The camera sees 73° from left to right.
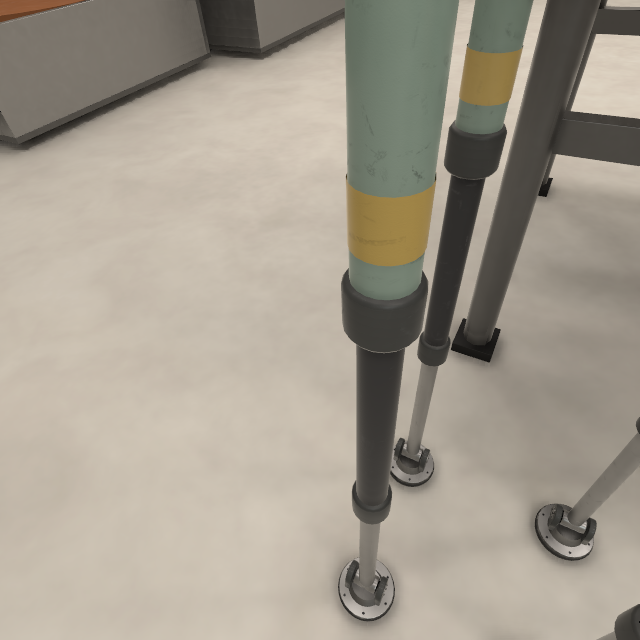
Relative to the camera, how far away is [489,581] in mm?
762

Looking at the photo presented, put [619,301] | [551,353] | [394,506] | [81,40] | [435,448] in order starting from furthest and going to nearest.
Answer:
[81,40] → [619,301] → [551,353] → [435,448] → [394,506]

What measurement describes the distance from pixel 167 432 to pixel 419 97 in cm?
99.5

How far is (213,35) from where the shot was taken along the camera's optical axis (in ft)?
10.444

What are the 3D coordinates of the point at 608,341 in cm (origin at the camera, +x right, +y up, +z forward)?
(74.7, -5.6, 112.2)

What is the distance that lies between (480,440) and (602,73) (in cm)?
264.1

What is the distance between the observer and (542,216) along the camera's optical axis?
1537 mm

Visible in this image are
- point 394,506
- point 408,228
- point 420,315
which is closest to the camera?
point 408,228

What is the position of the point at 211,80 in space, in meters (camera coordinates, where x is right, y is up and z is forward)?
(-0.722, 1.593, 2.884)

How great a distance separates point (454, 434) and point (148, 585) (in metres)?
0.676

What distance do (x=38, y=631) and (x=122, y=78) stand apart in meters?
2.759

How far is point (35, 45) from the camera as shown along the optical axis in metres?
2.115

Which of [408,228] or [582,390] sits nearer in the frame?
[408,228]

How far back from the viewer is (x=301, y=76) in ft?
9.268

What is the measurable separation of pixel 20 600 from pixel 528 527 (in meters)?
0.946

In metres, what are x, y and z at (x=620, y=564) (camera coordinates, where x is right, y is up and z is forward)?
(0.532, -0.433, 0.768)

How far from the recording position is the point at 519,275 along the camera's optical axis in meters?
1.324

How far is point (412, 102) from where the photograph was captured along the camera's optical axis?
0.172m

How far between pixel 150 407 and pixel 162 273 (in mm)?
538

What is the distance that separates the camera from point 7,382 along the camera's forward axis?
3.779 feet

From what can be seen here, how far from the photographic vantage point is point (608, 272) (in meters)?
1.309

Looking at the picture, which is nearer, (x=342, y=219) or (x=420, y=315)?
(x=420, y=315)

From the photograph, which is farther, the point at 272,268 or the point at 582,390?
the point at 272,268
